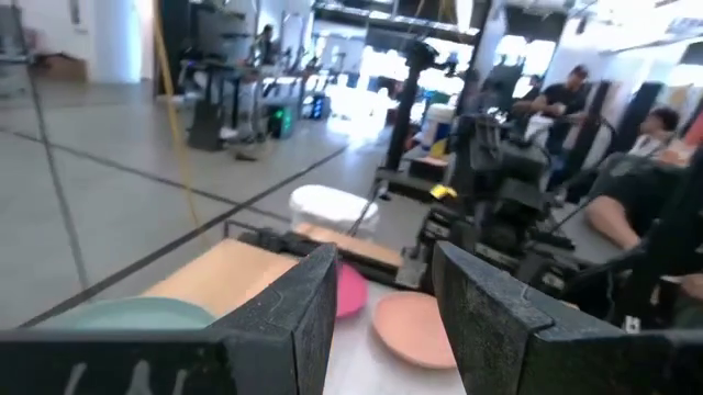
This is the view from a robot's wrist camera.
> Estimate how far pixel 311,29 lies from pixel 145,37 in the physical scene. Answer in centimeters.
About 244.4 centimeters.
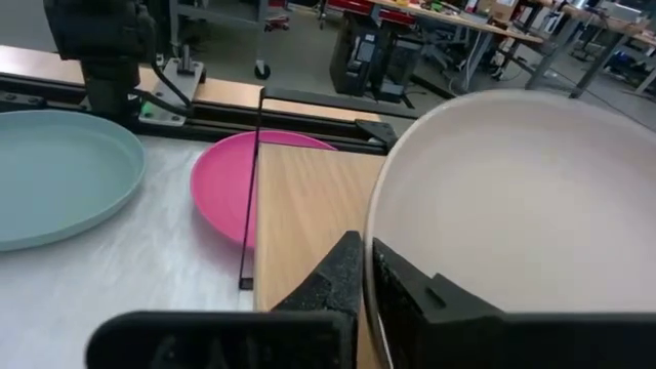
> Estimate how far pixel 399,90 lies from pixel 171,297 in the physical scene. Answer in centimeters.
About 273.1 centimeters.
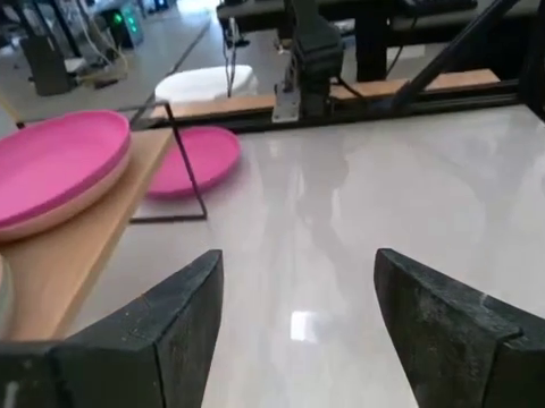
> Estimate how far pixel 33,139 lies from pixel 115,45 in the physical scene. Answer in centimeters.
About 411.0 centimeters.
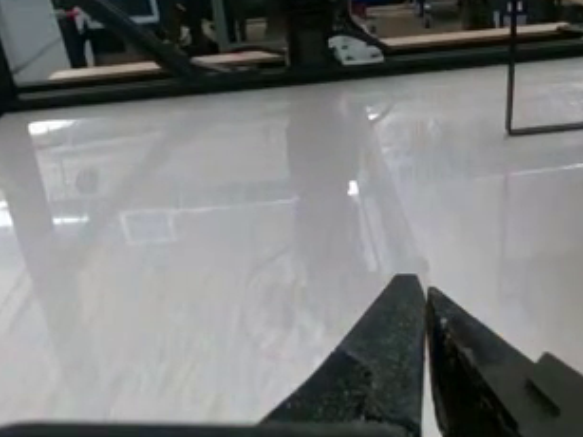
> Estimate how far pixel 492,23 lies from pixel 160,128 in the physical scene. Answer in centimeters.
About 252.7 centimeters.
